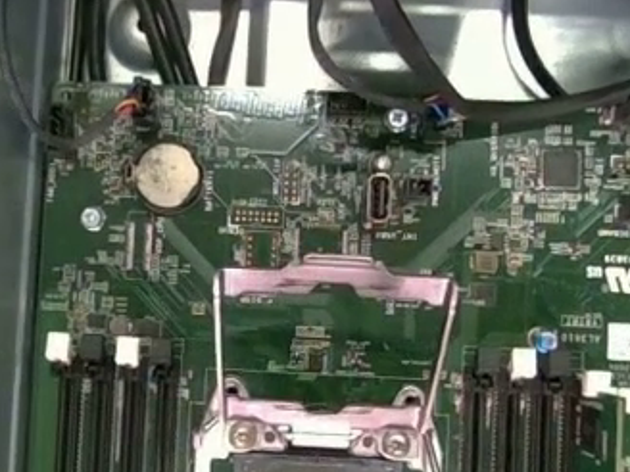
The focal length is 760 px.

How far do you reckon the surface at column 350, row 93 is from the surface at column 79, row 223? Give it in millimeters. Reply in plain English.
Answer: Approximately 95 millimetres.
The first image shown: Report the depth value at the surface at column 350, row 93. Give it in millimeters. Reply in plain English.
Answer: Depth: 243 millimetres.
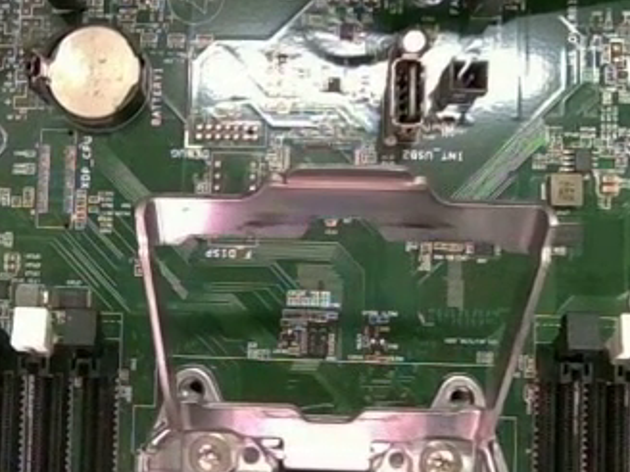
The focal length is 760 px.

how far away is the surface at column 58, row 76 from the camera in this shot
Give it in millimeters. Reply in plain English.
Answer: The depth is 160 millimetres.
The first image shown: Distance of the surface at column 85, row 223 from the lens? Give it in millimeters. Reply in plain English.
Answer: Roughly 236 millimetres.
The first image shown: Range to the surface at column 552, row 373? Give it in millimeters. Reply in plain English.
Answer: The depth is 221 millimetres.
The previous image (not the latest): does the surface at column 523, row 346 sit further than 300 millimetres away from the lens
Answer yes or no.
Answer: No.
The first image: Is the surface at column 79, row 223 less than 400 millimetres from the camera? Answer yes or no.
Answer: Yes.
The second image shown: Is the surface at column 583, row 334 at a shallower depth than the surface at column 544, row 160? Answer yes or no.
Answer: Yes.
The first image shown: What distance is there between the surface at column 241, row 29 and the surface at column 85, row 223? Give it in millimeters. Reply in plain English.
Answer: Somewhere around 85 millimetres.
